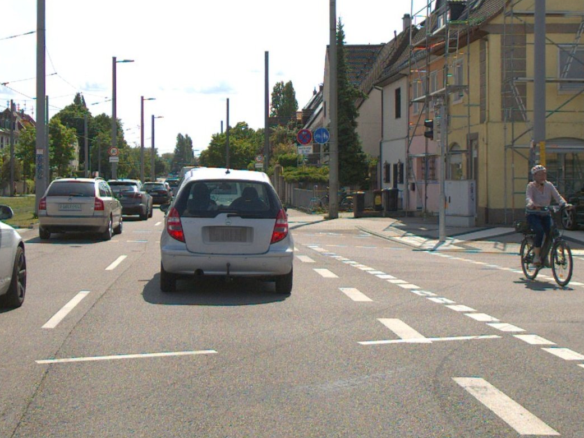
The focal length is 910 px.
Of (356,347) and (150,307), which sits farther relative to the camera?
(150,307)

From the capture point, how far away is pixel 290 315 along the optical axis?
979cm

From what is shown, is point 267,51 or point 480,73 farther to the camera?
point 267,51

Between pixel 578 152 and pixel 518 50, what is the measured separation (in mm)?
5910

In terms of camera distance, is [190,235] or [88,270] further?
[88,270]

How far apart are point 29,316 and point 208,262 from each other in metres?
2.55

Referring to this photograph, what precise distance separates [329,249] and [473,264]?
13.1ft

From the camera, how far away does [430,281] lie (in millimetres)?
13418

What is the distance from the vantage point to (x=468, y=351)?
801 centimetres

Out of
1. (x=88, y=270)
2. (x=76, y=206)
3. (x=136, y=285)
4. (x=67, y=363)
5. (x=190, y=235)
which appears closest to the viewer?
(x=67, y=363)

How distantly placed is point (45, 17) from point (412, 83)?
17102mm

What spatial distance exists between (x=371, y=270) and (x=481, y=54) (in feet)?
56.7

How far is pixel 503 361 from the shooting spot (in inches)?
299

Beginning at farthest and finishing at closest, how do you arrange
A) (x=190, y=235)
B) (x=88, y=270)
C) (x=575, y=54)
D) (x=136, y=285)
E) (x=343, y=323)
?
(x=575, y=54)
(x=88, y=270)
(x=136, y=285)
(x=190, y=235)
(x=343, y=323)

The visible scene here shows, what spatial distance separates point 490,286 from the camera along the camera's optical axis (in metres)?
13.1

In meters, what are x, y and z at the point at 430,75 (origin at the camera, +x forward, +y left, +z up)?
(37.46, -5.65, 5.59)

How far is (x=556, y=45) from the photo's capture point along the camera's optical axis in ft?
97.5

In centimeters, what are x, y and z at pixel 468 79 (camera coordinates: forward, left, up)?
(3214, -617, 465)

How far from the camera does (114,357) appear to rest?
716 centimetres

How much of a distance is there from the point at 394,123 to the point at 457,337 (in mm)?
36487

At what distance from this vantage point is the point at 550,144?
1138 inches

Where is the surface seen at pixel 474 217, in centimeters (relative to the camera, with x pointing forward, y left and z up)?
(2913, -574, 7)

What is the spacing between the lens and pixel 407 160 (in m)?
41.8
